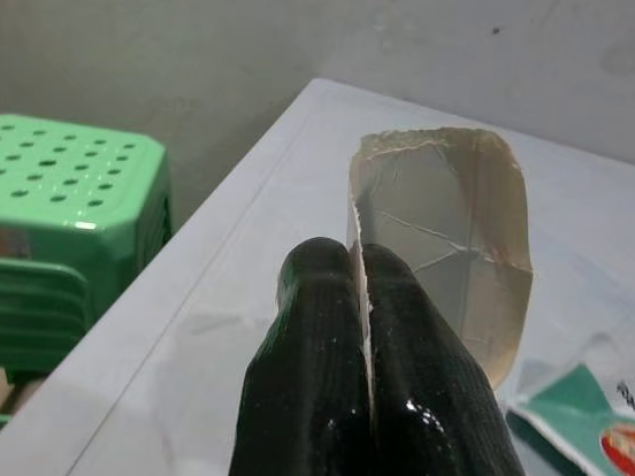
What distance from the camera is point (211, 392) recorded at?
18.2 centimetres

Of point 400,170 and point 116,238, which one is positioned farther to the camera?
point 116,238

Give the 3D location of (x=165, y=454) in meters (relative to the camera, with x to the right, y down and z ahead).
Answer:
(-0.052, 0.073, 0.158)

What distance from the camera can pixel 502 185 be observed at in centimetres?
12.3

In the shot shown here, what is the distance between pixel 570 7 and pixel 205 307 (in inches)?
26.21

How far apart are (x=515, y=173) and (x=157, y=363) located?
0.494ft

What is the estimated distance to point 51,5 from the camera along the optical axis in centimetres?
76.3

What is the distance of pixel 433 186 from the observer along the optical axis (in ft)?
0.41

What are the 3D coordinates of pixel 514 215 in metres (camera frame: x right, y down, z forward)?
(0.053, -0.006, 0.125)

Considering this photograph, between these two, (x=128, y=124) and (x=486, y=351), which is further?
(x=128, y=124)

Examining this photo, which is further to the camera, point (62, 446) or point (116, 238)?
point (116, 238)

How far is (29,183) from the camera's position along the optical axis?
0.51 metres

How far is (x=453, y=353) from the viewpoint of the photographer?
6.4cm

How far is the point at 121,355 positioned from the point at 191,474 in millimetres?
58

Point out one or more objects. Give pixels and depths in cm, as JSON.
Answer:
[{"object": "scrap", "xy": [448, 232], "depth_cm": 13.0}]

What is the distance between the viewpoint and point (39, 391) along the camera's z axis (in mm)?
167

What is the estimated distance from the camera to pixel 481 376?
2.56 inches

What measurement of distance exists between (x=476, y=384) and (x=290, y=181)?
0.30 m
